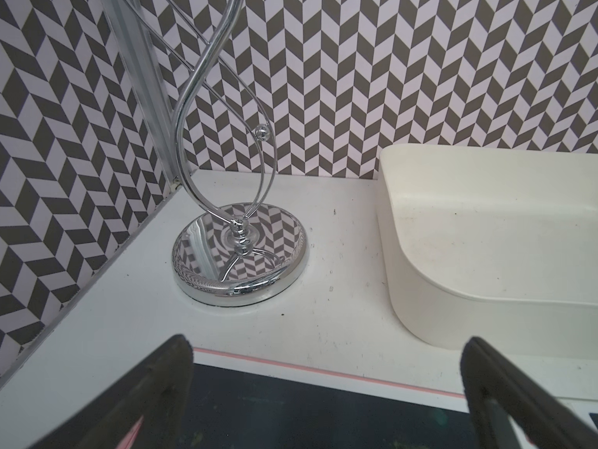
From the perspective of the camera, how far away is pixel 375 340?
0.246m

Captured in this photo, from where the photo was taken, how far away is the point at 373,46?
15.34 inches

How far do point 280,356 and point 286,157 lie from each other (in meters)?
0.341

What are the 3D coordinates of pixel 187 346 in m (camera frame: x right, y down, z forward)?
(-0.039, 0.040, 0.091)

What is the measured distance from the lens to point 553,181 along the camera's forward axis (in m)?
0.423

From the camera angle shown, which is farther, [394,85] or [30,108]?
[394,85]

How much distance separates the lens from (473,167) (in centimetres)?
41.8

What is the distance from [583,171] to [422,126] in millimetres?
264

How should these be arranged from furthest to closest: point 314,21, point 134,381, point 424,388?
point 314,21
point 424,388
point 134,381

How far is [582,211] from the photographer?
441 millimetres

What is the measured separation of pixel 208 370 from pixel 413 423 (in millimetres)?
168

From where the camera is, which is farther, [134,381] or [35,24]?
[35,24]

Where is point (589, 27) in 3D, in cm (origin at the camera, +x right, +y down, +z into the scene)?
(40.1, -25.5, 35.6)

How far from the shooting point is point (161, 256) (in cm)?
36.2

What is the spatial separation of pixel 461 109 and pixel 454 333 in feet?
1.147

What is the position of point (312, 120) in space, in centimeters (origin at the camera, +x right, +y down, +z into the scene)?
(2.5, -16.6, 45.0)

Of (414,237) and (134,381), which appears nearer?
(134,381)

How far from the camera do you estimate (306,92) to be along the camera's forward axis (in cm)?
42.9

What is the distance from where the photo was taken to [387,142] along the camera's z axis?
0.457 metres

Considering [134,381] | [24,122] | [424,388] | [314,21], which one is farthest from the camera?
[314,21]

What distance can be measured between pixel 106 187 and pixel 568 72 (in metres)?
0.698

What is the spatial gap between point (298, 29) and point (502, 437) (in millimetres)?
460

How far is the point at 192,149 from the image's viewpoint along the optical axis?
51.0 cm
